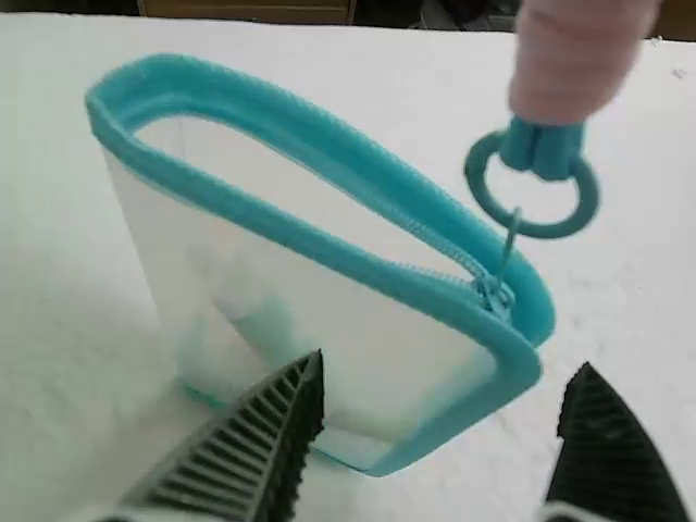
### depth of the surface at (685,187)
(A) 22.3 cm
(B) 82.4 cm
(C) 11.6 cm
(D) 42.9 cm
D

### If you measured from the camera, how much farther would the surface at (445,175) be than the surface at (54,191)?
(A) 6.2 cm
(B) 11.8 cm
A

### I need to know if the surface at (662,276) is closer than 24 cm to the camera.
(A) No
(B) Yes
A

### is the camera less than 20 cm away from the surface at (509,173)
(A) No
(B) Yes
A

### Under 4 cm from the camera, the surface at (213,482)?
(A) No
(B) Yes
A

